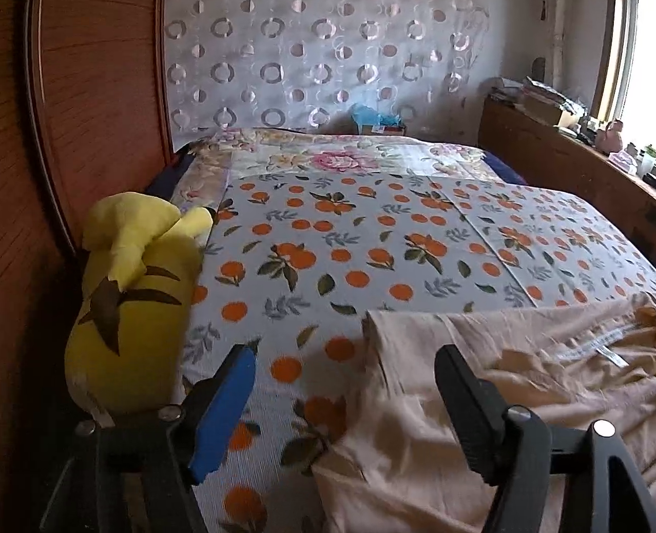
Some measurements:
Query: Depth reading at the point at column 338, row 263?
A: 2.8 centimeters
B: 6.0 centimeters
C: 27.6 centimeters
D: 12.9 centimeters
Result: C
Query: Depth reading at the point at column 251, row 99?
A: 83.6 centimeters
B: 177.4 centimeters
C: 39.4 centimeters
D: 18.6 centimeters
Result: B
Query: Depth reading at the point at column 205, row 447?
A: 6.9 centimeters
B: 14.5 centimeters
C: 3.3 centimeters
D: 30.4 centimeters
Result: A
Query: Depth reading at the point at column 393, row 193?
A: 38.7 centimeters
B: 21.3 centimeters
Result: A
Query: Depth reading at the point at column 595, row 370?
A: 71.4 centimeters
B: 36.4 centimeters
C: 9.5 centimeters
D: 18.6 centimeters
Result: D
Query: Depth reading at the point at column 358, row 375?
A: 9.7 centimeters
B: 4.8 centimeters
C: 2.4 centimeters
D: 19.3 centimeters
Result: D
